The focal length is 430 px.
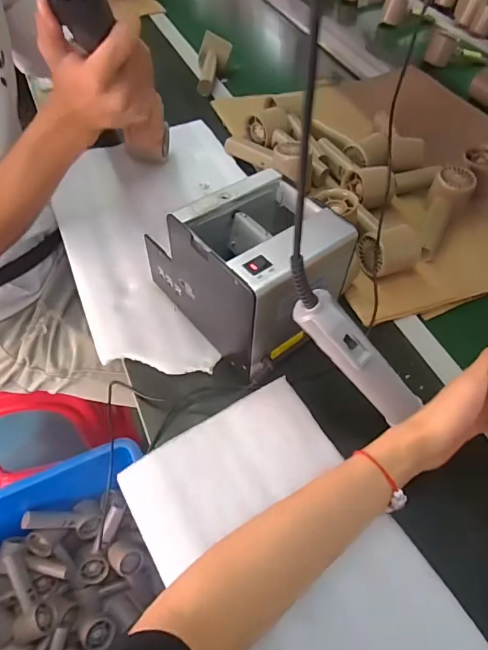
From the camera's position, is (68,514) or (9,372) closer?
(9,372)

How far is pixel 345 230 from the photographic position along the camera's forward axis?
1.253 ft

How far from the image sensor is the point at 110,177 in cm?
63.6

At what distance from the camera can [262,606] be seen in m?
0.277

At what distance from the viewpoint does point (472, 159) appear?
24.42 inches

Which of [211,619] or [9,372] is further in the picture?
[9,372]

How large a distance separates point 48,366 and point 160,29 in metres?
0.773

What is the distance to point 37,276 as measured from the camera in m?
0.684

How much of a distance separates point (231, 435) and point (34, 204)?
343 mm

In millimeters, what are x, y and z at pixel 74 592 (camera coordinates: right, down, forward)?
(-342, 540, 864)

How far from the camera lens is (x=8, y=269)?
2.134 ft

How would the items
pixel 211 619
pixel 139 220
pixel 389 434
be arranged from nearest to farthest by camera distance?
pixel 211 619 < pixel 389 434 < pixel 139 220

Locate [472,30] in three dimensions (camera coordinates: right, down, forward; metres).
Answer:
(0.540, -0.693, 0.996)

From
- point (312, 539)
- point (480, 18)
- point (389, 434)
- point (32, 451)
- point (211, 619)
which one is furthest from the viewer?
point (32, 451)

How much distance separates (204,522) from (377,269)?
1.091ft

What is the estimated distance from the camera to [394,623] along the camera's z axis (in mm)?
321

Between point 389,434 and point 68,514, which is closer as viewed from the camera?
point 389,434

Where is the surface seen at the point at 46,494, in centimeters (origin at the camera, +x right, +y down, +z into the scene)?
(-37.2, 32.1, 81.2)

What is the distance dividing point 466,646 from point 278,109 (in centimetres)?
68.1

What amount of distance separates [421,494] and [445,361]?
0.486 ft

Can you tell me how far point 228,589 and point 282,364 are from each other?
216 millimetres

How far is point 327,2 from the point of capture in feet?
4.292

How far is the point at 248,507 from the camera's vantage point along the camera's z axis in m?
0.367
